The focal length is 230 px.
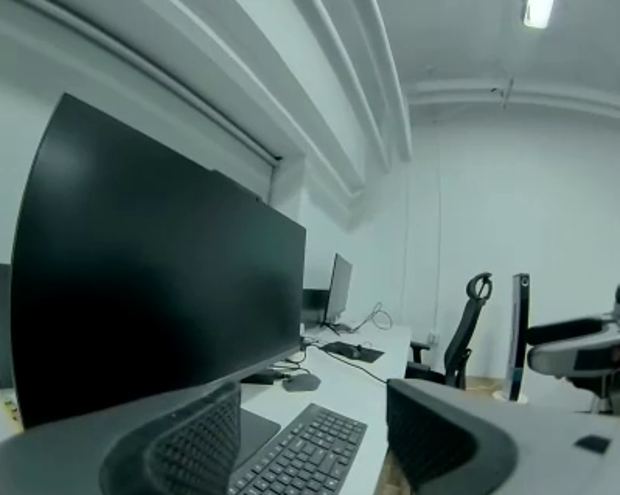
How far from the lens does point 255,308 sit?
41.6cm

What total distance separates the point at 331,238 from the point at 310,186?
53.4 cm

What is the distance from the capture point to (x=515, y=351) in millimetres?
1211

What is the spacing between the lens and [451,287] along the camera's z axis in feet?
6.063

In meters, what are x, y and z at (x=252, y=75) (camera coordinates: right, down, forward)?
(-0.264, -0.795, 0.946)

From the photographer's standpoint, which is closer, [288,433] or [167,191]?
[167,191]

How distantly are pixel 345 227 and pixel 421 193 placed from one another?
811mm

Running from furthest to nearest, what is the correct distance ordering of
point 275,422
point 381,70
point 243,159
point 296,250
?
1. point 243,159
2. point 381,70
3. point 296,250
4. point 275,422

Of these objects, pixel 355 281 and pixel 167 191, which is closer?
pixel 167 191

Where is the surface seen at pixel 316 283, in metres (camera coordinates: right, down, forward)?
(0.043, 0.252, 1.631)

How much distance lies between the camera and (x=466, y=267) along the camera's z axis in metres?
1.817

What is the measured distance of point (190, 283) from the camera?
28.9 cm

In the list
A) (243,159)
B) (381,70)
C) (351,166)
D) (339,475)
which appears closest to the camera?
(339,475)

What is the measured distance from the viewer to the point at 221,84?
2.807 ft

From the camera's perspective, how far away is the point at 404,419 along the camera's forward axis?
6.9cm

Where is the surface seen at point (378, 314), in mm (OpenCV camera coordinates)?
(633, 615, 2059)

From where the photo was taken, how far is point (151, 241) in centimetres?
24.0

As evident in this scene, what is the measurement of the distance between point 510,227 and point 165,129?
8.236ft

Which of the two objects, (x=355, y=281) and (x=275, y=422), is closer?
(x=275, y=422)

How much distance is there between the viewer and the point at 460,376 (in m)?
1.116

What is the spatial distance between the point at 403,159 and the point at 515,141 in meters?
1.350

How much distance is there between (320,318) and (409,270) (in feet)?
3.350

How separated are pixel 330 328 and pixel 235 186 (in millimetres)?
1290
